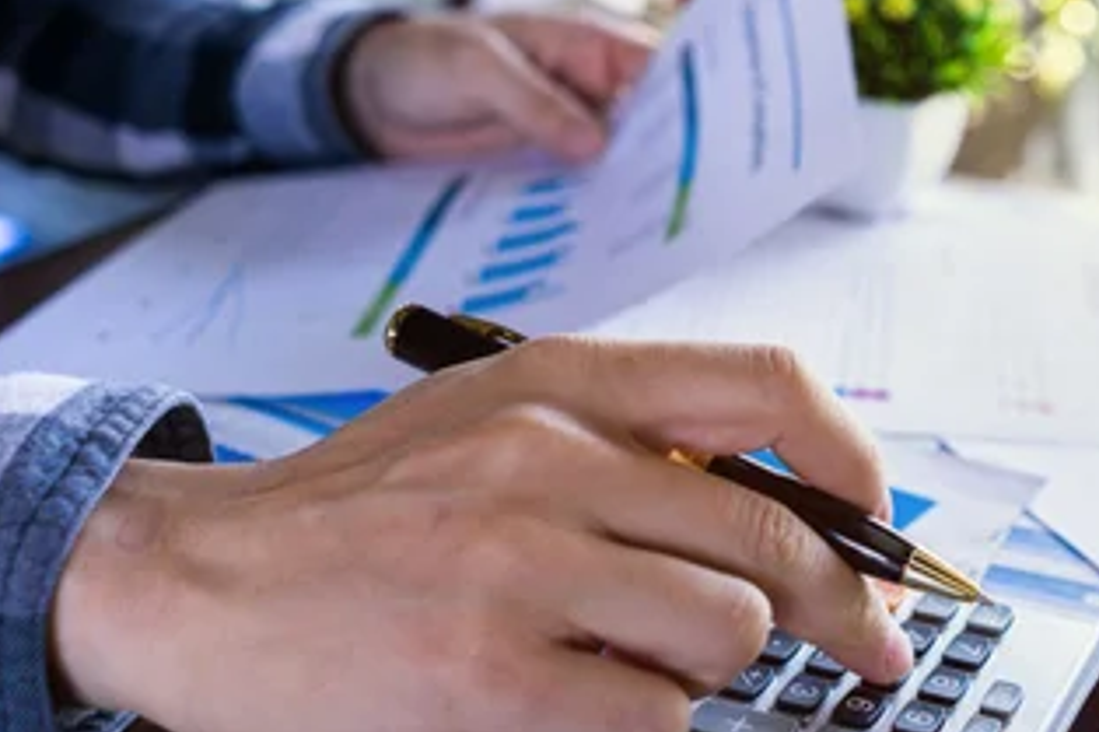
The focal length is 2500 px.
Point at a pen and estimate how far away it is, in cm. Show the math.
Location: (750, 474)
Edge pixels: (393, 313), (988, 600)
Span in the image = sqrt((988 - 393)**2 + (600 - 313)**2) = 661 px
Real span ~ 14.1 cm
Distance = focal length * real span / span in the image = 2500 * 14.1 / 661 = 53.3 cm
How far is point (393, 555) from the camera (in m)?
0.506
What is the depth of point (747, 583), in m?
0.513
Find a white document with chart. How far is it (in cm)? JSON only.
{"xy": [1037, 334], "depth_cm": 76.4}
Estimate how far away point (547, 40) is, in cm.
85.8
